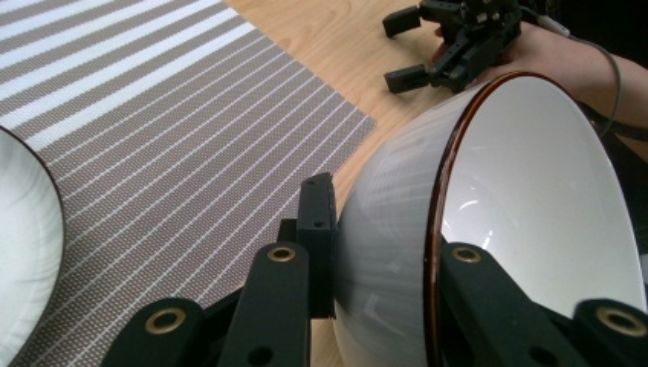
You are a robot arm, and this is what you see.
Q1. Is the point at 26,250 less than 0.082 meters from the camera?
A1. No

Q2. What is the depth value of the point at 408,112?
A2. 0.341 meters, roughly.

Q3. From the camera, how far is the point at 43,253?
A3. Around 0.172 meters.

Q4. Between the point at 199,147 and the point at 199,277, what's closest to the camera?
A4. That would be the point at 199,277.

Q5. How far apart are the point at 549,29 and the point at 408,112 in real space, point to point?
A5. Straight line: 0.160 meters.

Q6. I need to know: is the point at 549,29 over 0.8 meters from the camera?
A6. No

